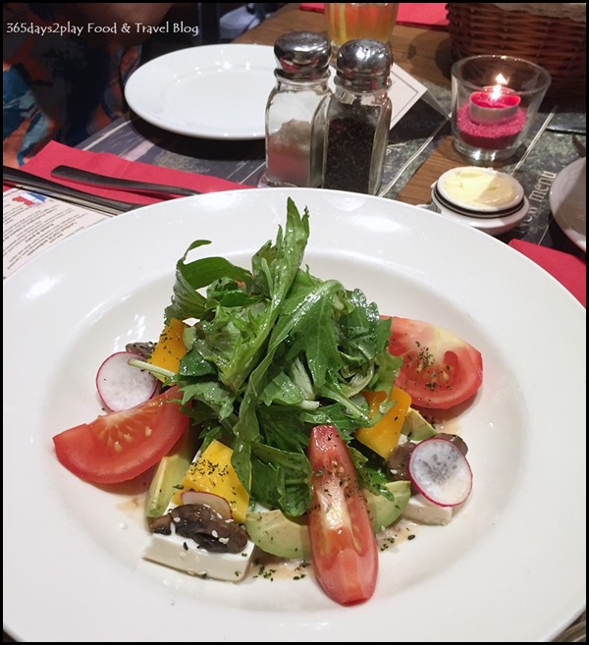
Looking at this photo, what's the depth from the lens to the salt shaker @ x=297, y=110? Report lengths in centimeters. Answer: 57.9 cm
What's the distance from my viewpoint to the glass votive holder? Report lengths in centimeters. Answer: 62.5 cm
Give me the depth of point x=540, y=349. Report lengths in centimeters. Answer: 47.0 cm
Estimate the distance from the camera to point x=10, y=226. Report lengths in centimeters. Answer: 54.9 cm
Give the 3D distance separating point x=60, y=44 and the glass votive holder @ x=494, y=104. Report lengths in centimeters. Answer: 35.5 cm
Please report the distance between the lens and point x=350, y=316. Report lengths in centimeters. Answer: 46.6 cm
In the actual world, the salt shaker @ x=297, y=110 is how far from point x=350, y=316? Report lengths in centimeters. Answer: 17.5 cm
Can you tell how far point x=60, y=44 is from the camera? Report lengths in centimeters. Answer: 74.2 cm
